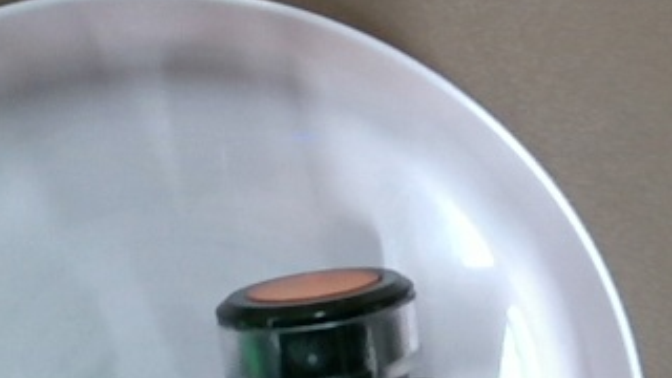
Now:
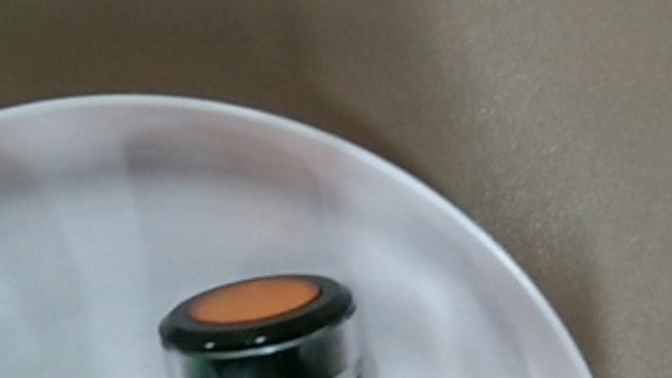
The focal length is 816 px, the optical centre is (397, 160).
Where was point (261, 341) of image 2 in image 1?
moved
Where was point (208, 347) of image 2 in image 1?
moved
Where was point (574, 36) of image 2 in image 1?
out of view
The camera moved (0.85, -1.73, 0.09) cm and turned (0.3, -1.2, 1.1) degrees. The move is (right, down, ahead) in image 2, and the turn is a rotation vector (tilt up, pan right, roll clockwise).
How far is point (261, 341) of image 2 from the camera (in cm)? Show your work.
Same point in image 1: it moved, so can't triangulate
Depth by eye ≈ 12.4 cm
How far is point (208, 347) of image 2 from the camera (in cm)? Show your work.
Same point in image 1: it moved, so can't triangulate
Depth by eye ≈ 12.4 cm
